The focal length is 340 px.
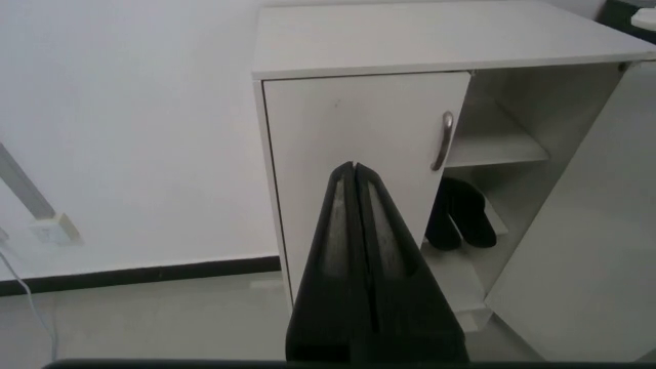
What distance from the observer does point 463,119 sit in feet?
2.379

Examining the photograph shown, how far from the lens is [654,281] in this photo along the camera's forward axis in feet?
1.772

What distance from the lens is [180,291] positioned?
1.069m

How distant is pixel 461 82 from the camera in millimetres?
418

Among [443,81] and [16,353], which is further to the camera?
[16,353]

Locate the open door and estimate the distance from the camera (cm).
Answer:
[584, 236], 61.1 cm

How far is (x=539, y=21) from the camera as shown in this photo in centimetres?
53.1

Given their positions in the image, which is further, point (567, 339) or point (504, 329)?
point (504, 329)

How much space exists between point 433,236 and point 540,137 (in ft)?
0.980

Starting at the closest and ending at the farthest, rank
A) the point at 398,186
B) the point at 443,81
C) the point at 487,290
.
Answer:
the point at 443,81, the point at 398,186, the point at 487,290

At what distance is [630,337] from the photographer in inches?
23.58

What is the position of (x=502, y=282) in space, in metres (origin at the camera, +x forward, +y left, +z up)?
(0.816, -0.432, -0.227)

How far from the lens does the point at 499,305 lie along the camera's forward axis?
0.851m

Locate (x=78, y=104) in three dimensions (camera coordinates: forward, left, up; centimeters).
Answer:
(68.1, 51.2, 17.7)

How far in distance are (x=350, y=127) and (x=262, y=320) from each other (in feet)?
2.577

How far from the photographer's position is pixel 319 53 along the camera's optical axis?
405 mm

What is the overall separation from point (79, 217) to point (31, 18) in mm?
503

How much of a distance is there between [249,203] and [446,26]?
25.35 inches
